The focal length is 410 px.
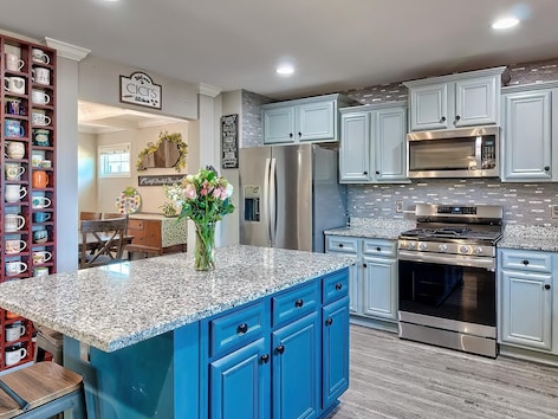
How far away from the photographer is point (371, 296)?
387 centimetres

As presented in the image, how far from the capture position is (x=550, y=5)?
2.46 metres

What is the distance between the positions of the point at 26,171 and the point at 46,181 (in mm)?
152

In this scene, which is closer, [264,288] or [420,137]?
[264,288]

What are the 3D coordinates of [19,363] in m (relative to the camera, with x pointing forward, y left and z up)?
(2.93, 1.86, -1.11)

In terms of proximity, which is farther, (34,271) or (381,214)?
(381,214)

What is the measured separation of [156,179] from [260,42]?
4.22 metres

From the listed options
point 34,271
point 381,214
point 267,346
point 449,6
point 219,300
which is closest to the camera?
point 219,300

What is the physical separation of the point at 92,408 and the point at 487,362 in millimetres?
2831

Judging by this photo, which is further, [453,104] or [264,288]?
[453,104]

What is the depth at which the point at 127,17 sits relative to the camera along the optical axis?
8.68 feet

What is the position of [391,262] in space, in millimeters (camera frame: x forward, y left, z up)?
(3739, -1039, -485)

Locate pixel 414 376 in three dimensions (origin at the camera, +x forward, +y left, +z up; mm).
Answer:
(2884, -964, -1192)

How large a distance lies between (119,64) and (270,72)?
1342mm

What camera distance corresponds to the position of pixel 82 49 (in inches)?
125

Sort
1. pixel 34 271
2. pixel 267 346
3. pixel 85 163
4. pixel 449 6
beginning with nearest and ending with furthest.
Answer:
pixel 267 346, pixel 449 6, pixel 34 271, pixel 85 163

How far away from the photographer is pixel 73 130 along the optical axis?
3198 mm

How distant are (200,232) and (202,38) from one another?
5.58ft

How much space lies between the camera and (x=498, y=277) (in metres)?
3.20

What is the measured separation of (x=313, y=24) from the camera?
2774 mm

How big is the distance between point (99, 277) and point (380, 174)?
293 centimetres

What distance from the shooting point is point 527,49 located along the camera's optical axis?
3234 millimetres

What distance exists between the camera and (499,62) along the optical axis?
357 centimetres
